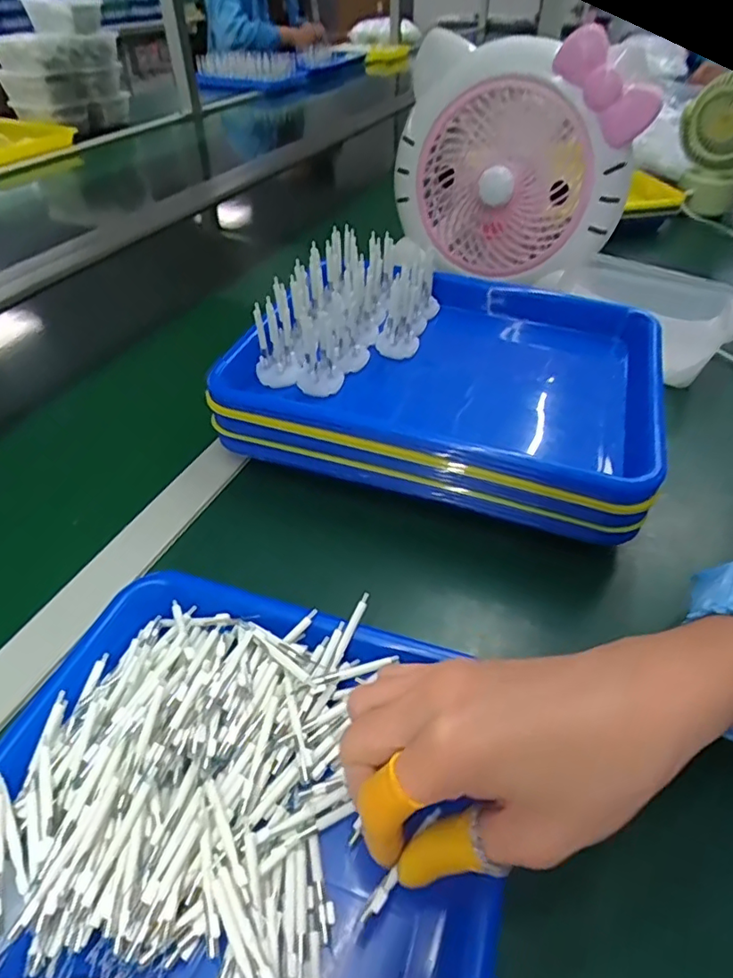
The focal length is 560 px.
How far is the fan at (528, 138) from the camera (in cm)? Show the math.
Opposite edges: (409, 111), (661, 109)
Physical span: about 27.5 cm
Apparent span = sqrt((661 - 409)^2 + (111 - 109)^2) = 252 px
Distance from the camera = focal length * physical span / apparent span = 560 * 27.5 / 252 = 61.1 cm
